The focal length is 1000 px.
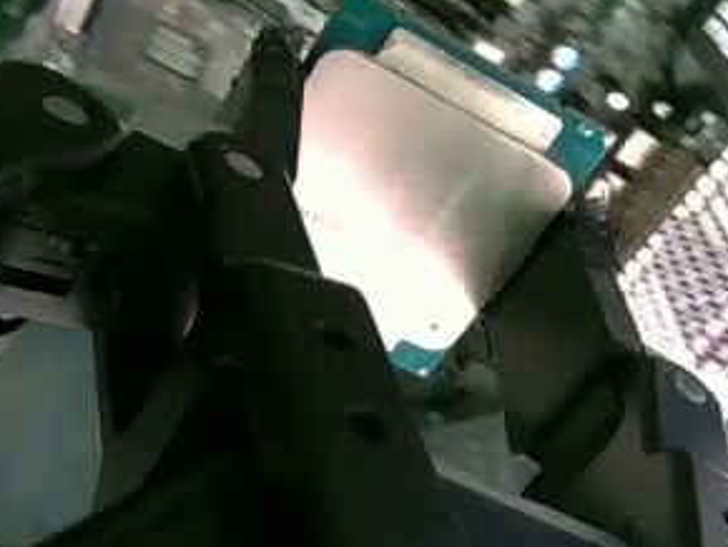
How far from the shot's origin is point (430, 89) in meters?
0.14

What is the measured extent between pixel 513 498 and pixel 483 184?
0.06 m

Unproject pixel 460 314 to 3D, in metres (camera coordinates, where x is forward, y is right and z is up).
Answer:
(0.157, 0.015, -0.006)

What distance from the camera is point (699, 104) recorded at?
32.8cm

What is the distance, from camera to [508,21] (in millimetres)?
319

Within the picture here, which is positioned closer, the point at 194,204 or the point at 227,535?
the point at 227,535

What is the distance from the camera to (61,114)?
0.10m

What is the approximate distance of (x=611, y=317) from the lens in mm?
131

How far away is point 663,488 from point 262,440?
1.65 inches

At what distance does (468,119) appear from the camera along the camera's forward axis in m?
0.14

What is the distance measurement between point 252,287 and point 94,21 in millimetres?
268

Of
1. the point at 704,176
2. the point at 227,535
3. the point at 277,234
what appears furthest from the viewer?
the point at 704,176

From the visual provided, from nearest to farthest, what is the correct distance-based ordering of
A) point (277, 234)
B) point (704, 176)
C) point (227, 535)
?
point (227, 535), point (277, 234), point (704, 176)

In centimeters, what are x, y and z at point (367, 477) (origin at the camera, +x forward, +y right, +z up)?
(7.3, 0.0, -1.5)

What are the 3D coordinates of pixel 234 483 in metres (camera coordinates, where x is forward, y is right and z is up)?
(0.078, -0.010, -0.016)

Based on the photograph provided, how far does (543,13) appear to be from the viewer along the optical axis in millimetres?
328

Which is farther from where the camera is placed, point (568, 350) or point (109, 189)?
point (568, 350)

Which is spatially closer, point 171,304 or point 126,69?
point 171,304

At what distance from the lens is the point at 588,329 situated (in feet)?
0.43

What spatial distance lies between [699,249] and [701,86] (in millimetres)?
60

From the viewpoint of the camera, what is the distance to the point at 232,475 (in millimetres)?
79

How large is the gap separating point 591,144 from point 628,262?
0.20 meters
